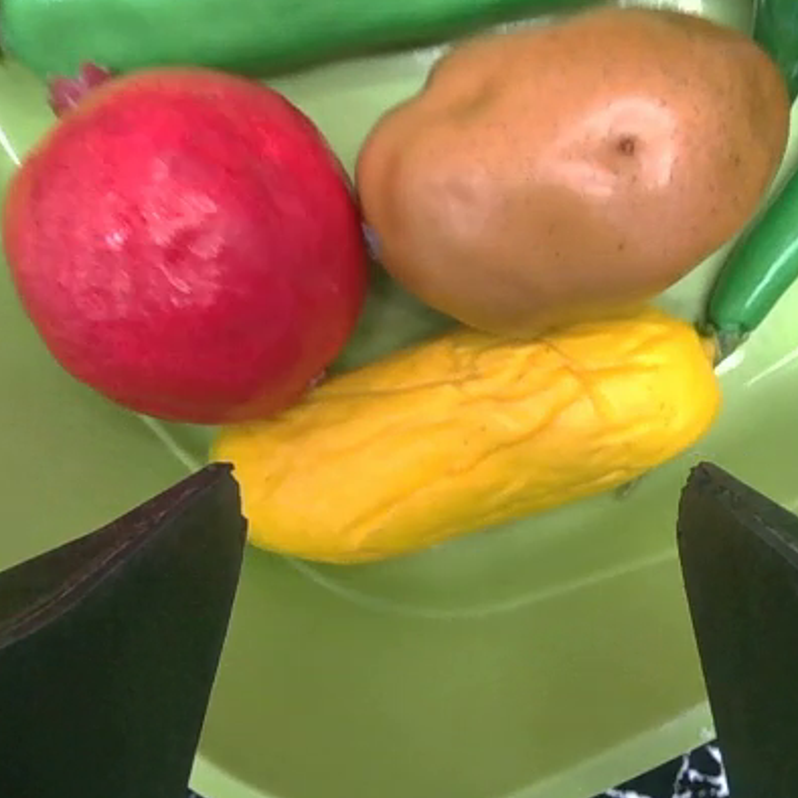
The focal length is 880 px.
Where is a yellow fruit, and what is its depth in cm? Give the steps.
Location: (483, 428)
Endpoints: (441, 337), (499, 523)
Size in pixels = sqrt((499 - 441)**2 + (523 - 337)**2) = 195 px
Physical size ~ 4.4 cm
Depth = focal length * physical size / size in pixels = 880 * 4.4 / 195 = 19.9 cm
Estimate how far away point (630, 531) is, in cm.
22.3
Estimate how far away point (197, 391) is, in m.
0.174
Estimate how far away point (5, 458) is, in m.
0.183
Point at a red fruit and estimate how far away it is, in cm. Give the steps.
Location: (185, 252)
Endpoints: (52, 126), (325, 365)
Size in pixels = sqrt((325 - 52)**2 + (365 - 126)**2) = 363 px
Physical size ~ 7.0 cm
Depth = focal length * physical size / size in pixels = 880 * 7.0 / 363 = 17.0 cm
